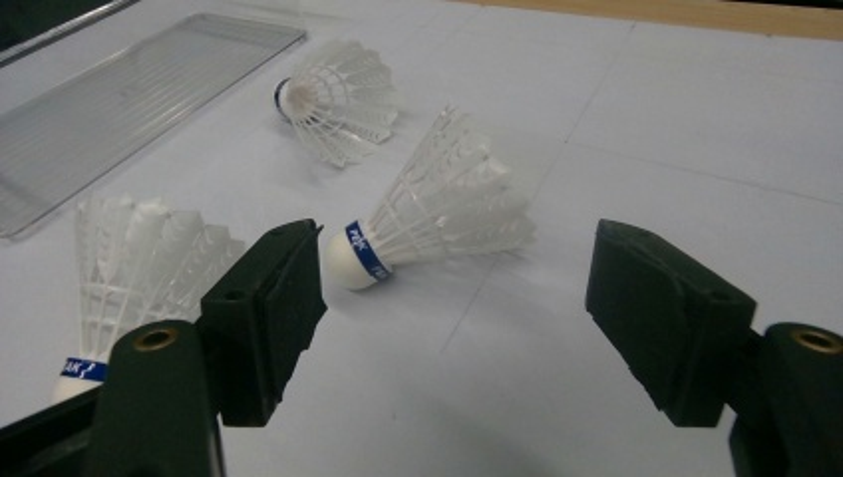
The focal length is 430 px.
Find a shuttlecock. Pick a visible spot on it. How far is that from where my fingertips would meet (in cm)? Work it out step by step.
Where the fingertips would meet: at (454, 263), depth ~ 11.2 cm
Shuttlecock: at (338, 94), depth ~ 25.7 cm
Forward = object depth - fingertip depth = 25.7 - 11.2 = 14.5 cm
Right of the fingertips ~ -5.7 cm
Down from the fingertips ~ -9.2 cm
Straight-line distance = sqrt(forward**2 + right**2 + down**2) = sqrt(14.5**2 + (-5.7)**2 + (-9.2)**2) = 18.1 cm
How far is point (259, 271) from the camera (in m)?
0.076
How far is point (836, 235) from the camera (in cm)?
17.3
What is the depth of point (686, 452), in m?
0.129
